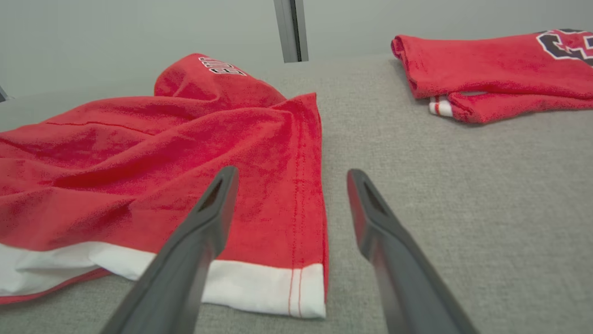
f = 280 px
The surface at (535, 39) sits 28.4 centimeters from the camera.
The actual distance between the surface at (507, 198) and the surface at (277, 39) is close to 63.3 centimeters.
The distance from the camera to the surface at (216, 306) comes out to 15.3 centimeters.
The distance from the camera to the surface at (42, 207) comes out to 16.4 centimeters.
